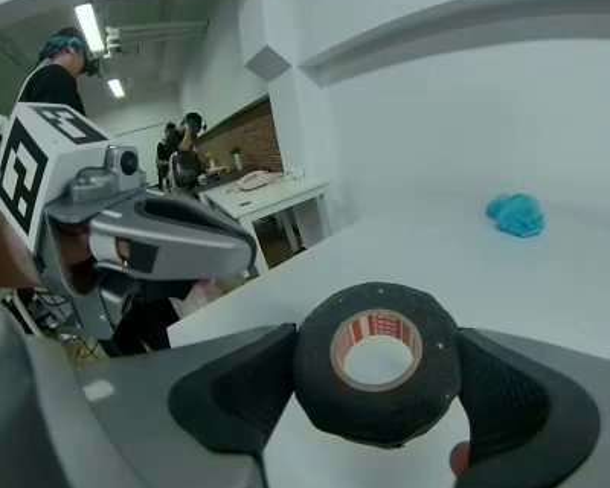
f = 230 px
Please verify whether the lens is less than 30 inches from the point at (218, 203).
nope
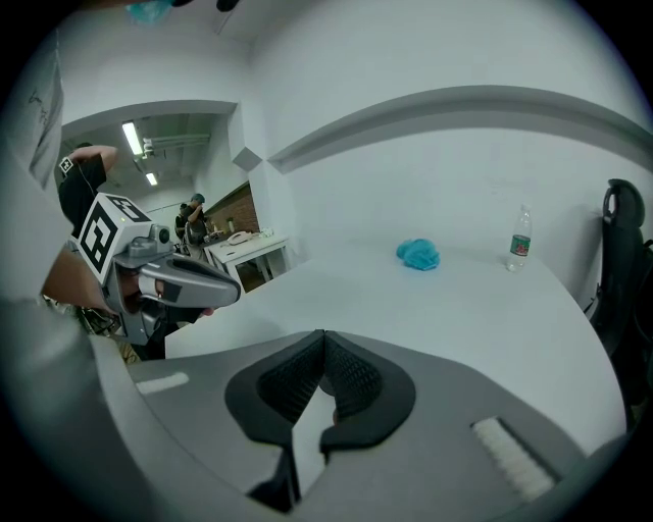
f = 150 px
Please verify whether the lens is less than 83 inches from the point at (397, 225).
yep
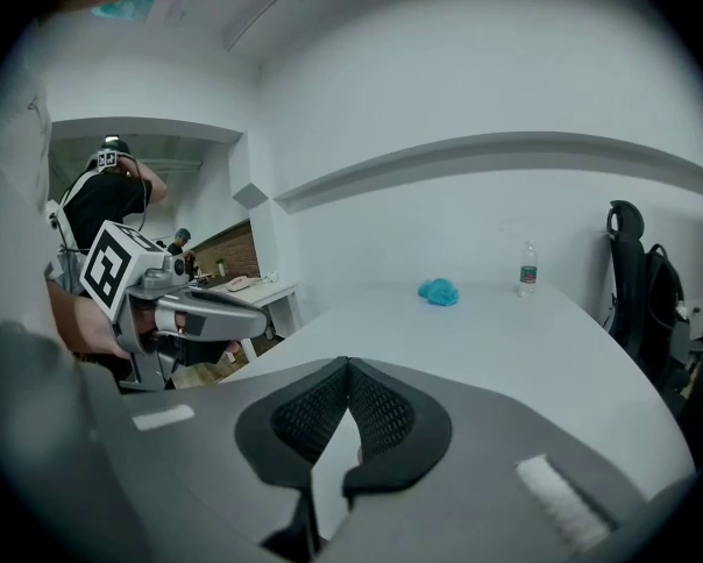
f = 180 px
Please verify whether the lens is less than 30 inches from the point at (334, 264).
nope
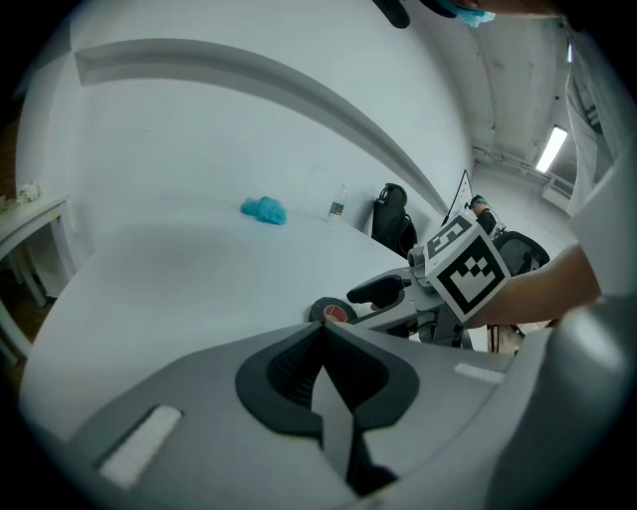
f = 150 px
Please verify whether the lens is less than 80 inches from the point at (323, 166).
yep
